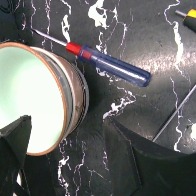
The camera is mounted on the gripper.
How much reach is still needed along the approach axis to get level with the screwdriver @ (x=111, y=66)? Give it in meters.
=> 0.092 m
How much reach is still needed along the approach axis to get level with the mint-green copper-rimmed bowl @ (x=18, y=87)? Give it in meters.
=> 0.064 m
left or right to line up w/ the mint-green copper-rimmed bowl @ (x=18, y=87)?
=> left
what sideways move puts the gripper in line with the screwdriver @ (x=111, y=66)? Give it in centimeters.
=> right by 5.4 cm
